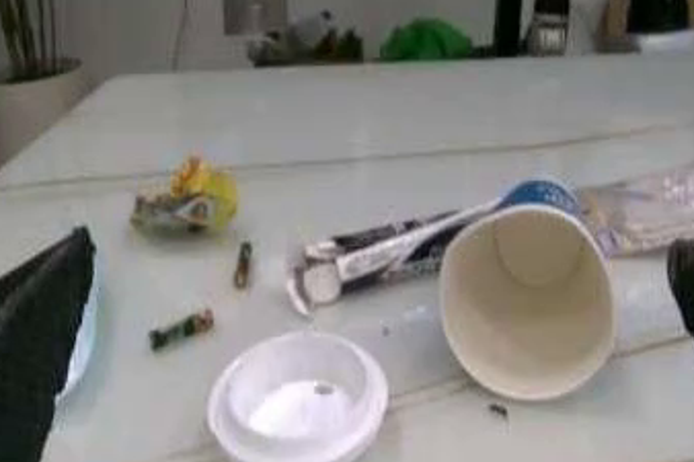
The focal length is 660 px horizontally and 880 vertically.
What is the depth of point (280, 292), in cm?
47.0
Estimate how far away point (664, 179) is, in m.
0.55
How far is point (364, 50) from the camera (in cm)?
258.6
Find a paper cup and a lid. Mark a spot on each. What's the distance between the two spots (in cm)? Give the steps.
Paper cup: pixel (526, 284), depth ~ 36.4 cm
Lid: pixel (298, 407), depth ~ 36.1 cm
Difference in the image plane ~ 13.5 cm
Depth difference = 36.4 - 36.1 = 0.3 cm
Straight-line distance = sqrt(difference in the image plane**2 + depth difference**2) = sqrt(13.5**2 + 0.3**2) = 13.5 cm
